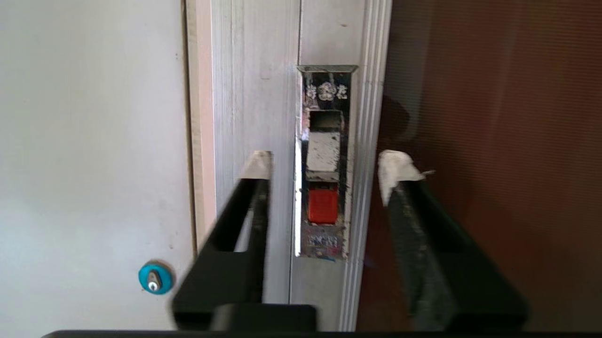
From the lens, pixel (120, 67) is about 34.8 centimetres away.
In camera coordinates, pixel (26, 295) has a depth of 42.7 centimetres.
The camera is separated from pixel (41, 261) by 41.3 centimetres.
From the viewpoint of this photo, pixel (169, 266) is 40.9 centimetres away.
